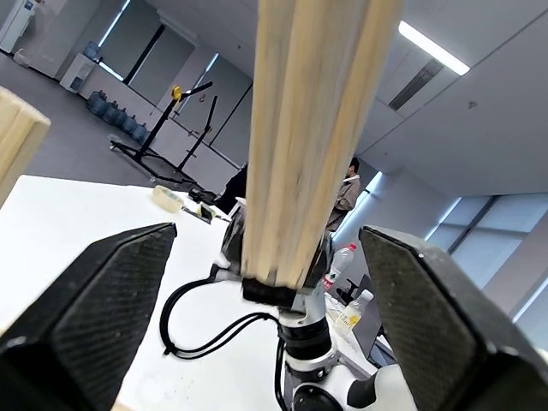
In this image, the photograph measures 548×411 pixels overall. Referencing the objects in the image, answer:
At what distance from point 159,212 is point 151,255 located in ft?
2.730

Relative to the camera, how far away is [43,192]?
21.06 inches

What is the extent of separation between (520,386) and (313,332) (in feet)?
0.998

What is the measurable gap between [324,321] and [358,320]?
2.222 ft

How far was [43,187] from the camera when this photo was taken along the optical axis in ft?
1.804

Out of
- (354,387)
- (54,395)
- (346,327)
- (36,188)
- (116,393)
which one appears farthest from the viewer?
(346,327)

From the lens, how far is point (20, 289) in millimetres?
323

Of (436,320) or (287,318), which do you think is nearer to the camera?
(436,320)

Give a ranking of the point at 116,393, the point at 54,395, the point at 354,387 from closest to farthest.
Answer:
1. the point at 54,395
2. the point at 116,393
3. the point at 354,387

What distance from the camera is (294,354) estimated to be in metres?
0.333

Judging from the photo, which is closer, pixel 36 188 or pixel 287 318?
pixel 287 318

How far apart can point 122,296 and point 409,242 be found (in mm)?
80

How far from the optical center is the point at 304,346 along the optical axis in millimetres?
327

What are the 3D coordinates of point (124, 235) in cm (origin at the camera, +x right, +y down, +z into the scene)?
(-4.4, 0.5, 7.6)

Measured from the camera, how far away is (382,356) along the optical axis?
0.896 m

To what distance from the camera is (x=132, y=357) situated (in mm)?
76

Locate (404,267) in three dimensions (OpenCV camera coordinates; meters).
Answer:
(0.036, 0.013, 0.071)

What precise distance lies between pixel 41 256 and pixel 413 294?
50.9 centimetres

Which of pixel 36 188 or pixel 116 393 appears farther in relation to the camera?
pixel 36 188

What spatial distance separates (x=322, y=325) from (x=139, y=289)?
0.296m

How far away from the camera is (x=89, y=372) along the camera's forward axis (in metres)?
0.056

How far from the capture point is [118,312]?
0.218ft

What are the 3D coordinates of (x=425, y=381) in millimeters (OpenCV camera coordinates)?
(37, 39, 63)
